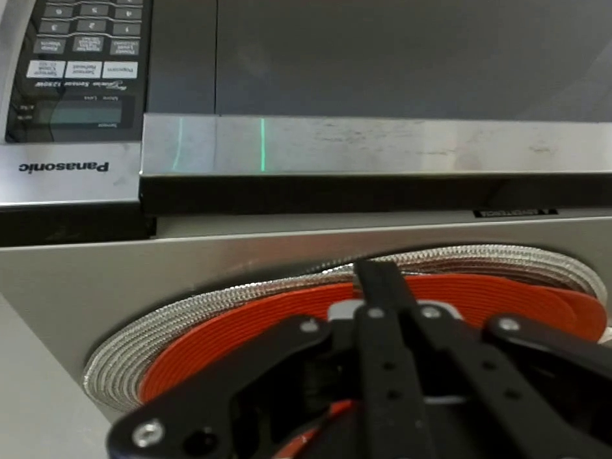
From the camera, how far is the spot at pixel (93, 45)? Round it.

The spot at pixel (93, 45) sits about 28 cm away.

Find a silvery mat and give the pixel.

(116, 363)

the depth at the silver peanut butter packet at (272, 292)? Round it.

No silver peanut butter packet in view, so I can't say.

